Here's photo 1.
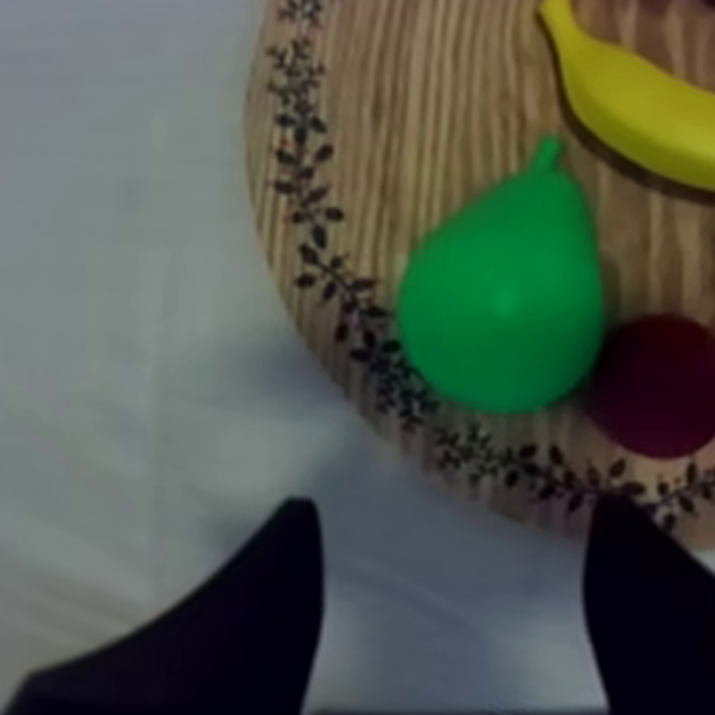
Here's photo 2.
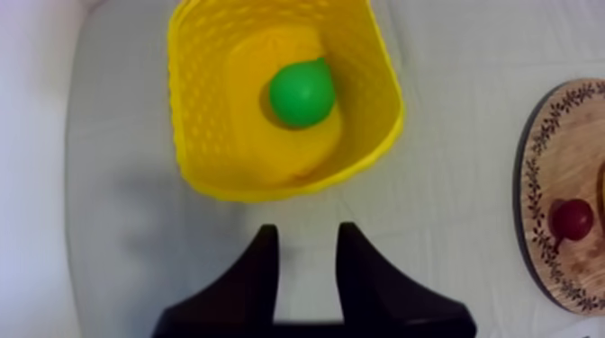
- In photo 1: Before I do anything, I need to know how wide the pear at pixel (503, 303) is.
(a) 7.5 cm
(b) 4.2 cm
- a
